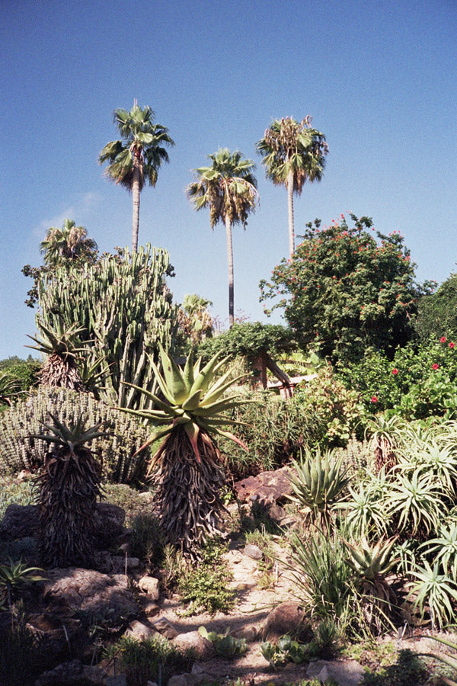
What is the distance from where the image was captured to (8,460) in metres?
9.78

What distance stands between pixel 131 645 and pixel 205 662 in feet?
2.31

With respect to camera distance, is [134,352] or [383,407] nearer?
[383,407]

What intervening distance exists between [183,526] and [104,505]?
1223mm

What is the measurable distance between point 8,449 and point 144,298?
679 centimetres

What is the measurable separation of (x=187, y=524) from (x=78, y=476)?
60.1 inches

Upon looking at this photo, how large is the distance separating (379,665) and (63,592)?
2807 mm

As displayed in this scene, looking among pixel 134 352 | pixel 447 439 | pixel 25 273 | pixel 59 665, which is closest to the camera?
pixel 59 665

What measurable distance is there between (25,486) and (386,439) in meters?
5.89

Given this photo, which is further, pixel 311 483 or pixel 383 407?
pixel 383 407

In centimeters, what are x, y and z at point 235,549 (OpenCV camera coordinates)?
(10, 284, 695)

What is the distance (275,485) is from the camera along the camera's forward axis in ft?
28.8

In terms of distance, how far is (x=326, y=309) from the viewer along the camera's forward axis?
50.1ft

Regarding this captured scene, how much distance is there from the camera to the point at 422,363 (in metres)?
11.9

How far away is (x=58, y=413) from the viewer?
32.3ft

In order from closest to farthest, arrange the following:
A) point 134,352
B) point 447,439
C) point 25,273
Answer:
point 447,439 → point 134,352 → point 25,273

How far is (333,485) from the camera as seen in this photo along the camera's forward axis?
6086 millimetres

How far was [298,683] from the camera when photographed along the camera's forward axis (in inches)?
144

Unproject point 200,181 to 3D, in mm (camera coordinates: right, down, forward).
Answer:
(-1492, -8645, 27047)

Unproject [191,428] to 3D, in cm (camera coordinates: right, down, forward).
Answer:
(-45, 105, 619)

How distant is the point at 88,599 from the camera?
4.64 metres

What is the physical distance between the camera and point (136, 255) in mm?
16828

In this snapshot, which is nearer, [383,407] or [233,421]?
[233,421]
